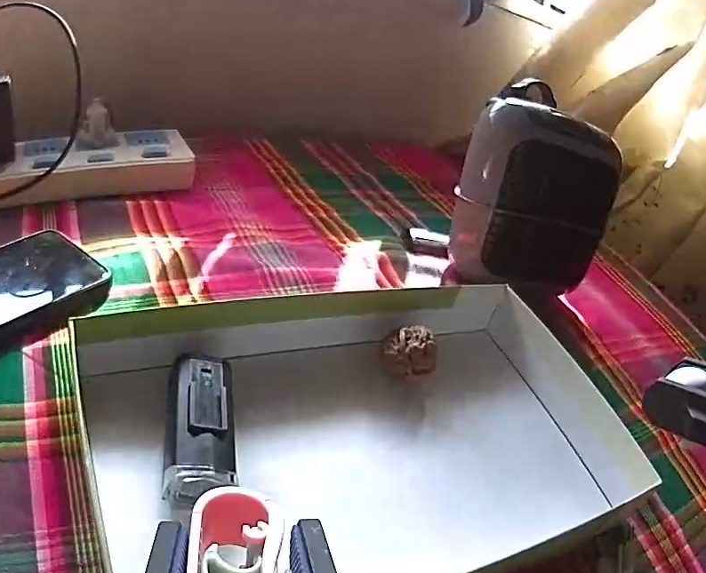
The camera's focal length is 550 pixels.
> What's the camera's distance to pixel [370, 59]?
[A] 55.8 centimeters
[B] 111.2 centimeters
[A]
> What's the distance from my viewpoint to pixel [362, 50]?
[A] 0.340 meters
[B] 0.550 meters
[B]
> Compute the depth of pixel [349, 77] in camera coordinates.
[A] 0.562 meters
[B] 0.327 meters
[A]
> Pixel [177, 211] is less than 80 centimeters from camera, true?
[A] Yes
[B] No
[A]
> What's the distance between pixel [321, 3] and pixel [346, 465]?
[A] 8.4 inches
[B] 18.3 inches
[B]
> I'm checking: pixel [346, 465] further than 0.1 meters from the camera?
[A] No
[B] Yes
[B]
